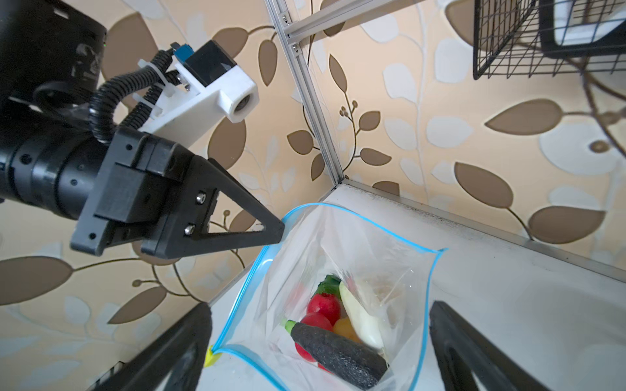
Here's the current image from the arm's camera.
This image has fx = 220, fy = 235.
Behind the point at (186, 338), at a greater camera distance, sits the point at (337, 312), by 30.2cm.
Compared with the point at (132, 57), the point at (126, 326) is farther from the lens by 10.1cm.
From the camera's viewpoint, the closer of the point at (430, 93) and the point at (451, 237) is the point at (430, 93).
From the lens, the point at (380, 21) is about 38.7cm away.
